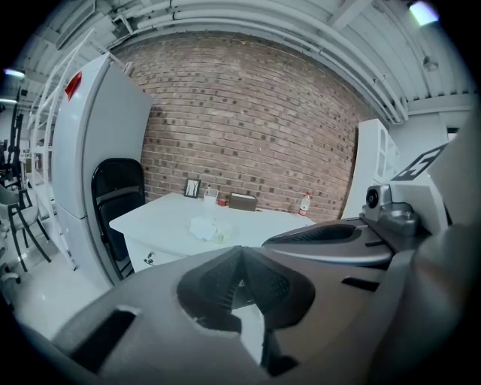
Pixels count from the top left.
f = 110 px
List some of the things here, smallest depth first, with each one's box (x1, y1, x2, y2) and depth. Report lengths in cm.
1. brown box: [229, 192, 258, 211], 80.8 cm
2. plastic bottle: [298, 192, 311, 216], 82.6 cm
3. black picture frame: [184, 178, 201, 199], 84.7 cm
4. white container: [204, 185, 219, 207], 86.0 cm

